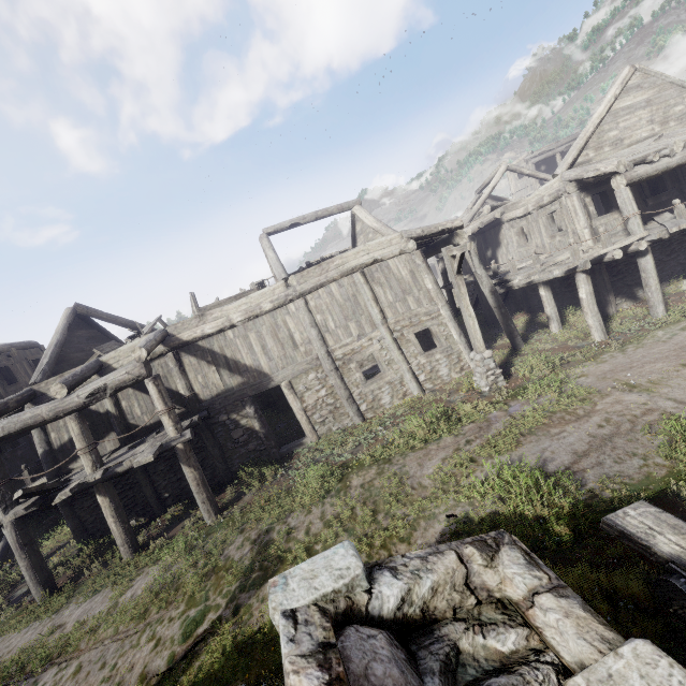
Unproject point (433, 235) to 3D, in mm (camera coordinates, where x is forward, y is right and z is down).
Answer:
(13011, 3417, -4074)

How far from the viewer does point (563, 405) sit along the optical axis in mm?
8573

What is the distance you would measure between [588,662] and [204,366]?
12.0 m

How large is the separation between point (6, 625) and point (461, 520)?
1166cm

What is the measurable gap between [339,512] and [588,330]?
37.3 feet

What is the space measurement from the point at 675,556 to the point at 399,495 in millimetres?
5280

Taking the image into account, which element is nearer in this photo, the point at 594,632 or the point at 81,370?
the point at 594,632

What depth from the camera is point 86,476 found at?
9.30 metres

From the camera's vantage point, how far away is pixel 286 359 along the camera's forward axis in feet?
40.4

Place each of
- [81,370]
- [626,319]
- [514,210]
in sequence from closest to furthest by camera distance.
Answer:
[81,370] < [626,319] < [514,210]

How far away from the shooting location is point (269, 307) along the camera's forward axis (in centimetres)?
1217

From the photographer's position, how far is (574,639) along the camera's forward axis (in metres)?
1.47

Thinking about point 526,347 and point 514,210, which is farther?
point 514,210

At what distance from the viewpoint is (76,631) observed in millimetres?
7297

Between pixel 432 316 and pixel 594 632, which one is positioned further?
pixel 432 316

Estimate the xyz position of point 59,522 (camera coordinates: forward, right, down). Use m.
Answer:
(13.20, -10.87, 6.87)

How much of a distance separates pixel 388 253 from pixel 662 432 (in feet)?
29.8

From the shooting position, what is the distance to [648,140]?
13.7m

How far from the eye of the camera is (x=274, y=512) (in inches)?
342

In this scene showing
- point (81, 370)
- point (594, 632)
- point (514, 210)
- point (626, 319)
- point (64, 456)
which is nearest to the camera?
point (594, 632)

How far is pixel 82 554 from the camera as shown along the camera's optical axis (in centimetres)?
1119

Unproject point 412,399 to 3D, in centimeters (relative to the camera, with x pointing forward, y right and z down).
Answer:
(1267, 257, 209)

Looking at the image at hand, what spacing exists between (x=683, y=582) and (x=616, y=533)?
0.59m
